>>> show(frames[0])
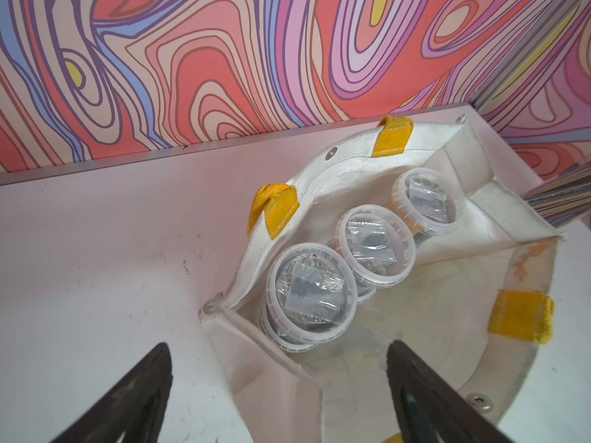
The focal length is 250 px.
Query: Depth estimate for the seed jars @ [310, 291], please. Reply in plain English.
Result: 19.3 centimeters.
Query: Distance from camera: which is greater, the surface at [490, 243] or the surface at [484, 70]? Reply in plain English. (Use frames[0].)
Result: The surface at [484, 70], I'd say.
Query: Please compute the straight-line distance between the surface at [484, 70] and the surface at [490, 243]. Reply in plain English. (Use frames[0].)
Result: Just about 65.3 centimeters.
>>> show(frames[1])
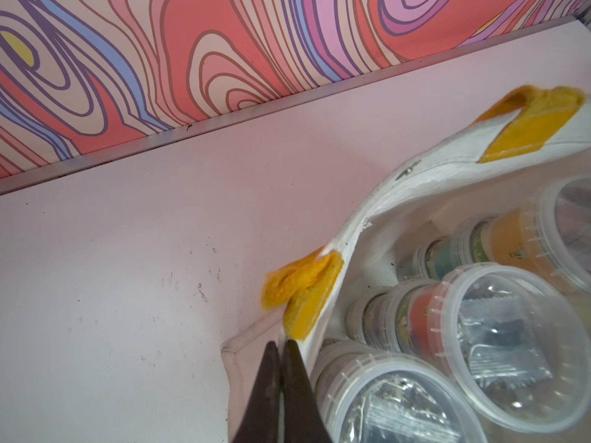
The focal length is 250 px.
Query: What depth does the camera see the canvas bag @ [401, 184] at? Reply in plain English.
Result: It's about 12.6 centimeters away.
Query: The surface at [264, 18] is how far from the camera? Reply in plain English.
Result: The camera is 30.4 centimeters from the surface at [264, 18].
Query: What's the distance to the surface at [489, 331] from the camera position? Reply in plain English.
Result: About 13.4 centimeters.
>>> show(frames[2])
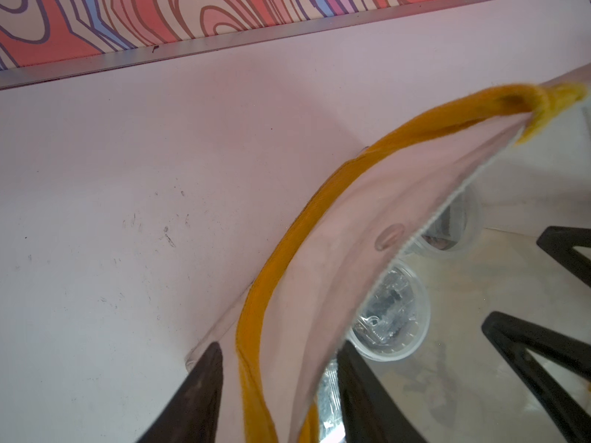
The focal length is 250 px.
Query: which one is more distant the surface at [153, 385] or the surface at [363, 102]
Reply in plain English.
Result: Farther: the surface at [363, 102]
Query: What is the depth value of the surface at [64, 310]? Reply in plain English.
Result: The surface at [64, 310] sits about 24.1 centimeters away.
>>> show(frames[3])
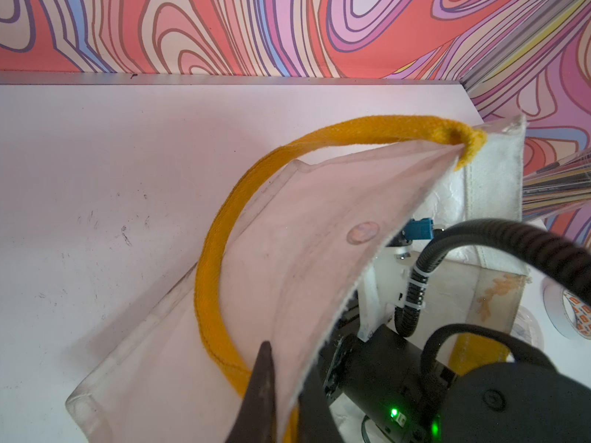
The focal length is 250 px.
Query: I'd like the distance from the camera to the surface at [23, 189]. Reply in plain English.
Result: Roughly 24.9 centimeters.
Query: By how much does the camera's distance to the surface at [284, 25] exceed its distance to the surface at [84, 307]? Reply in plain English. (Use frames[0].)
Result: 8.2 centimeters, approximately.
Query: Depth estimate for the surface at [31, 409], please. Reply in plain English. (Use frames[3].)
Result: Roughly 20.2 centimeters from the viewpoint.
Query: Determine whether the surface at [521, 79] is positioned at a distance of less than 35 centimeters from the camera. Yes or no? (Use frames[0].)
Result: no
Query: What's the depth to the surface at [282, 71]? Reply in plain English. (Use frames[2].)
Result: 34.1 centimeters from the camera.
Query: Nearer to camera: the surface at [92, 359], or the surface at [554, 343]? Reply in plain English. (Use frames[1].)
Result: The nearer one is the surface at [554, 343].
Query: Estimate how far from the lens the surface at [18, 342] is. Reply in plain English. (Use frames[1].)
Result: Roughly 25.6 centimeters.
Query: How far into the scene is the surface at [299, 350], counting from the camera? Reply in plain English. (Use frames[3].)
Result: Somewhere near 7.8 centimeters.
